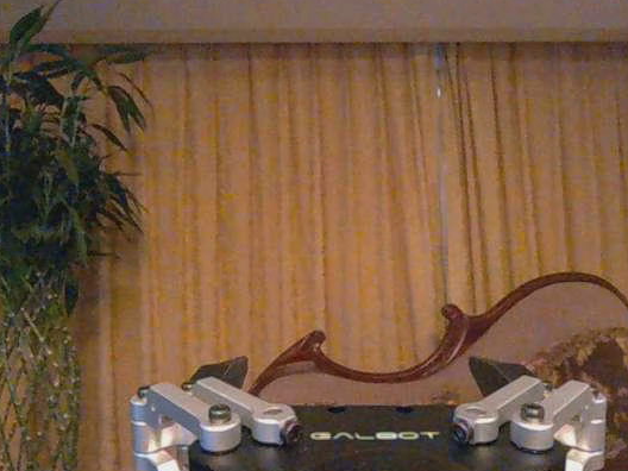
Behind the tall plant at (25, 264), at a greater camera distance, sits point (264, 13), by 0.5 metres.
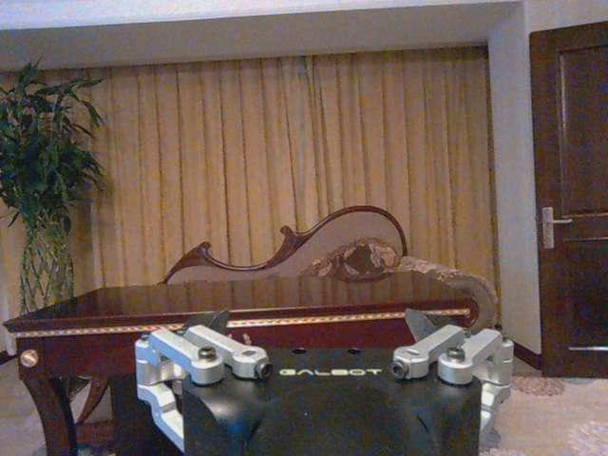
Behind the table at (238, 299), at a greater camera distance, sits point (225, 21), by 1.2 metres.
